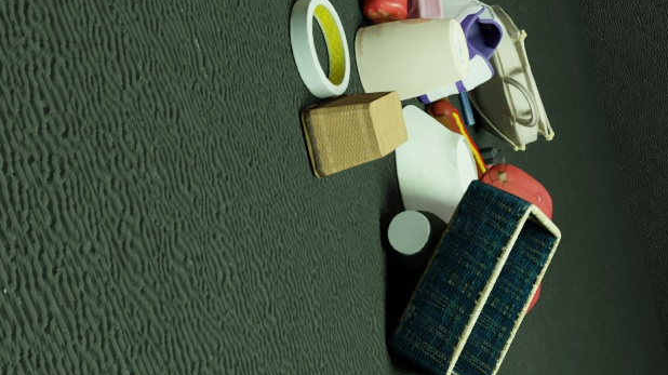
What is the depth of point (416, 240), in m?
0.992
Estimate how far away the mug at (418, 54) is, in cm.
106.2
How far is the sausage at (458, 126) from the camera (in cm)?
127.1
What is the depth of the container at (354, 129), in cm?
90.2
